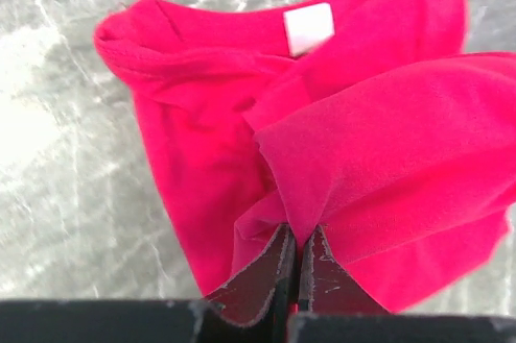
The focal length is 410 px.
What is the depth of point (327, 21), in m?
0.228
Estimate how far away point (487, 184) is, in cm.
18.4
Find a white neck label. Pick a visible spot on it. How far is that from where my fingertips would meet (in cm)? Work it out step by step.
Where the fingertips would meet: pixel (303, 232), depth ≈ 14.9 cm
White neck label: pixel (309, 28), depth ≈ 22.8 cm
Forward = object depth − fingertip depth = 22.8 − 14.9 = 7.9 cm
Right of the fingertips ≈ 0.0 cm
Down from the fingertips ≈ -10.5 cm
Total distance = √(forward² + right² + down²) = √(7.9² + 0.0² + (-10.5)²) = 13.1 cm
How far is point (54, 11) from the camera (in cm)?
19.1
